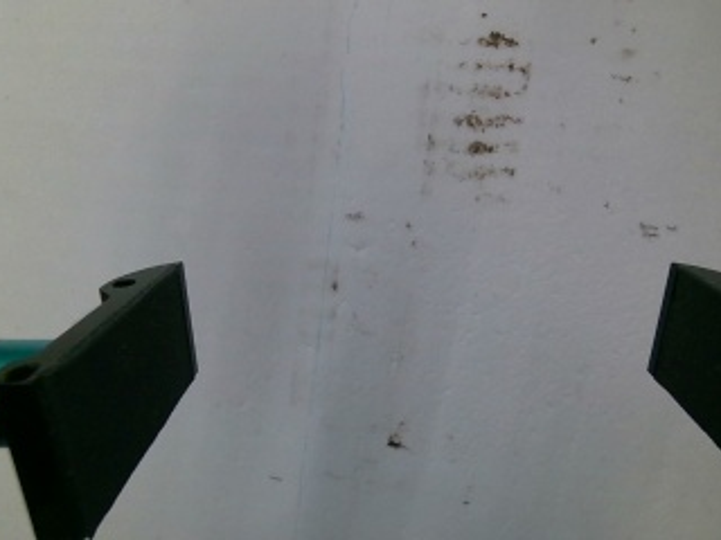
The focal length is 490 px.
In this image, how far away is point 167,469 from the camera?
23.0 centimetres

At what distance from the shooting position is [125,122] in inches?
8.61

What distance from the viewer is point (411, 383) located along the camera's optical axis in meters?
0.22

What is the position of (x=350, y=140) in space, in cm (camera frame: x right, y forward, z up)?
(-0.4, 21.1, 5.6)

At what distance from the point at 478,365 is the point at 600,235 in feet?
0.25

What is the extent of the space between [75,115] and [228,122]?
69mm

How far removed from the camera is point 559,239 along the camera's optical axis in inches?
8.15

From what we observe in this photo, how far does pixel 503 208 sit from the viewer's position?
208 mm

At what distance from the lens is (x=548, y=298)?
0.21 metres

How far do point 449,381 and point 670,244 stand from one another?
0.11 m

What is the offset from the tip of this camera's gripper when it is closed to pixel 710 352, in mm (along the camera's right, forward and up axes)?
(48, -30, -7)

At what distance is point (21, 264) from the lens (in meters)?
0.23

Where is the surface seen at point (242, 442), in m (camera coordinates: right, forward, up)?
(-0.054, 0.226, -0.079)

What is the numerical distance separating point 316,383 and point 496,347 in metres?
0.08

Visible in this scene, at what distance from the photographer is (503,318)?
0.21 meters

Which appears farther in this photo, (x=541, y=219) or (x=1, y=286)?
(x=1, y=286)

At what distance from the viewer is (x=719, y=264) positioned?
0.664 feet

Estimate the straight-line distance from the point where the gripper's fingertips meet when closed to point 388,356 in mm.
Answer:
109

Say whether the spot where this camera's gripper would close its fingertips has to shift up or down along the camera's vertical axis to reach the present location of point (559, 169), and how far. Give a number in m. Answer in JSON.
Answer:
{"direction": "up", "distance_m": 0.050}

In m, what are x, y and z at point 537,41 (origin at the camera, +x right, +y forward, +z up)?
(0.074, 0.201, 0.096)

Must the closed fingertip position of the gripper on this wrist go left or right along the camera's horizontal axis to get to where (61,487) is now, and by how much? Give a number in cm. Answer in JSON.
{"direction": "left", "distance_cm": 5.1}

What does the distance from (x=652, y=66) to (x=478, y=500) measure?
7.99 inches

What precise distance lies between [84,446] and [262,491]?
0.18 metres
